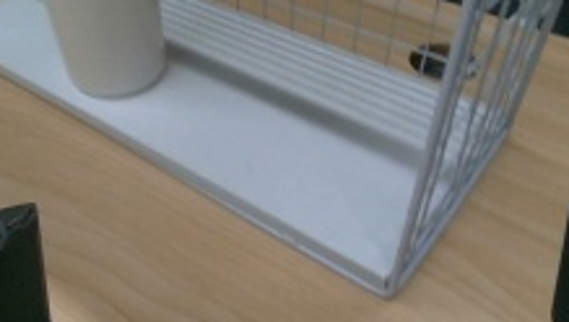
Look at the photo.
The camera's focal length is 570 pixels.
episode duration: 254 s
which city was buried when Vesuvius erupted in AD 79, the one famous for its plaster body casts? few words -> Pompeii, in Roman Italy
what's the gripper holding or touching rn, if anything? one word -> Nothing
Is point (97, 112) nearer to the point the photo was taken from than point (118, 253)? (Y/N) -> N.
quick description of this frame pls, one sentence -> A wire-sided shelf with a flat pale base and a light-coloured cylindrical object on it sits on a wood-grain surface, with dark gripper fingers at the edges of the view.
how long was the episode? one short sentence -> The episode lasted 254 s.
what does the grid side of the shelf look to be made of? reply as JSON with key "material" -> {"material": "metal wire"}
